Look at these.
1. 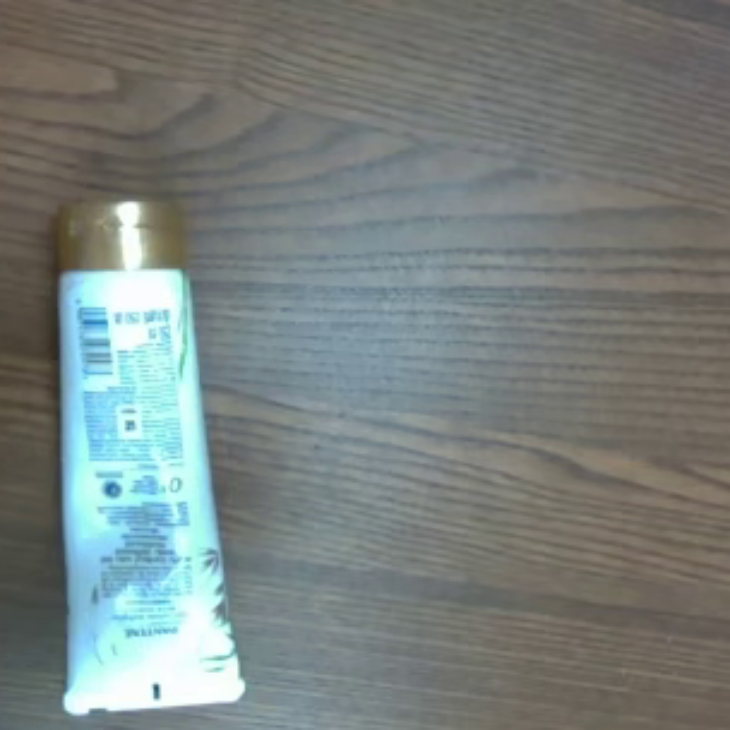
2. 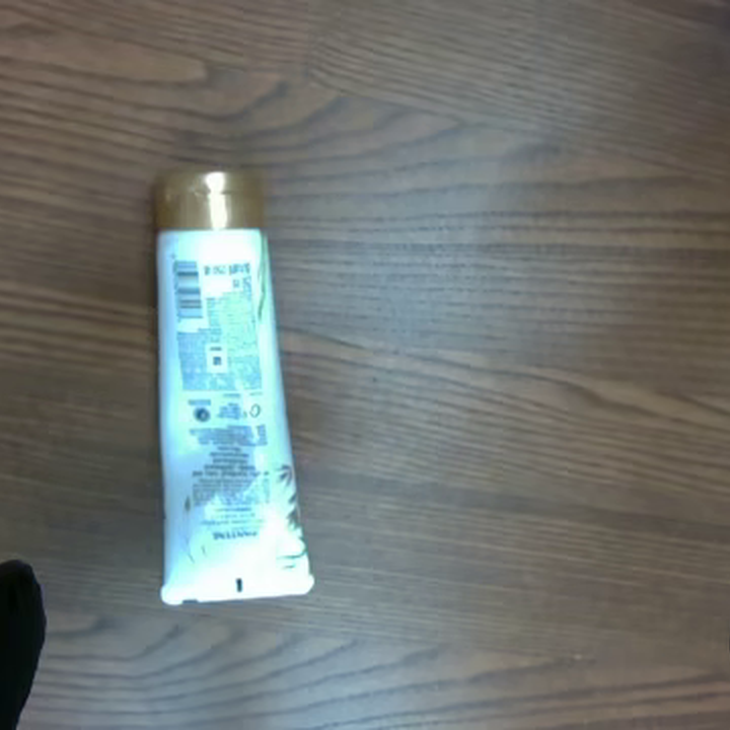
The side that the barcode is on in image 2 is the left.
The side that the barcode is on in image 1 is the left.
